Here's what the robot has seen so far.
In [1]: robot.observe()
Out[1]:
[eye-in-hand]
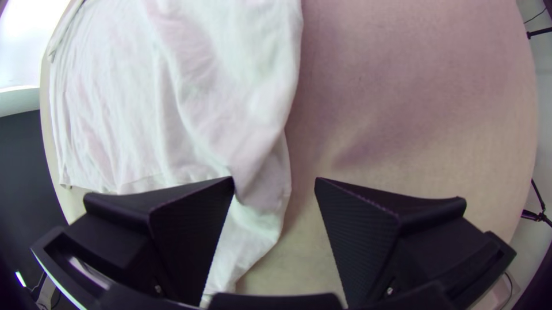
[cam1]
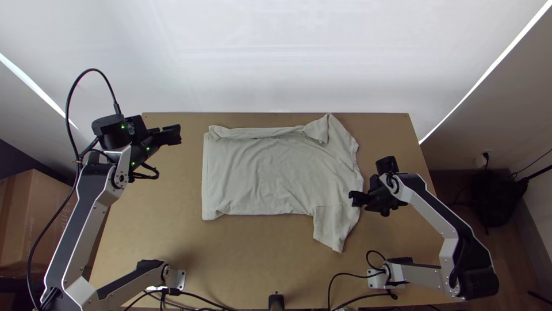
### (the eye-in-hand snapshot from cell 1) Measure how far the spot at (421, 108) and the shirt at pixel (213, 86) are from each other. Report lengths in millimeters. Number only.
135

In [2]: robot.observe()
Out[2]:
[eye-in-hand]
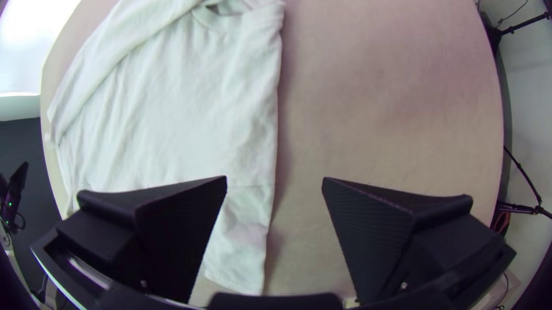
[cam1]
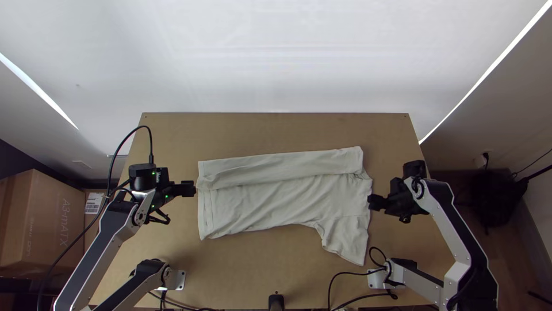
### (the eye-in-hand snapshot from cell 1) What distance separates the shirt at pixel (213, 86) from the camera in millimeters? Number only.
118

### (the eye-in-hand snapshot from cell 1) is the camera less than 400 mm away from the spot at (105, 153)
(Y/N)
Y

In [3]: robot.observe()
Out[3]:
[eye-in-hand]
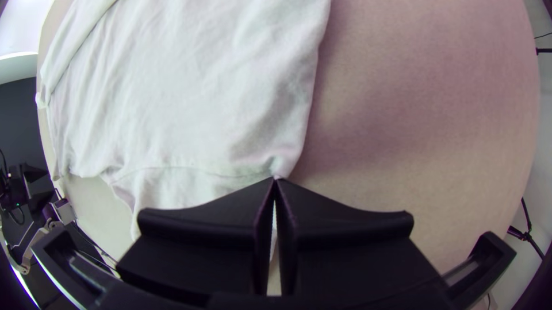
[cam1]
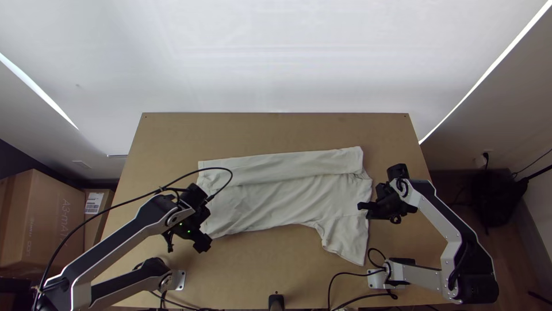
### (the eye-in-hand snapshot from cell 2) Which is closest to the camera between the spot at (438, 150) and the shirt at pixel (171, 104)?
spot at (438, 150)

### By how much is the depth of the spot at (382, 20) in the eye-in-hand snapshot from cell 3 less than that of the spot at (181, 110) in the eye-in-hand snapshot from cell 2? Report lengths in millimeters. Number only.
89

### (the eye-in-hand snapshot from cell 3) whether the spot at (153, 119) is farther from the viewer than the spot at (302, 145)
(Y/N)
Y

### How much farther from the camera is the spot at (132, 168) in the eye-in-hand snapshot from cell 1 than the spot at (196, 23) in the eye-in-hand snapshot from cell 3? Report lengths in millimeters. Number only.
54

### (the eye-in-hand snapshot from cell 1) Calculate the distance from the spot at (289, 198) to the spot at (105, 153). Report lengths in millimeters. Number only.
228

